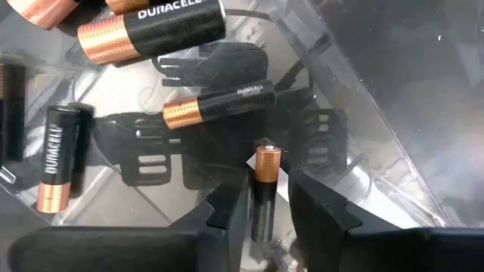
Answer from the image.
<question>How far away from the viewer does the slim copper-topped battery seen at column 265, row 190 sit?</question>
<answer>9.9 centimetres</answer>
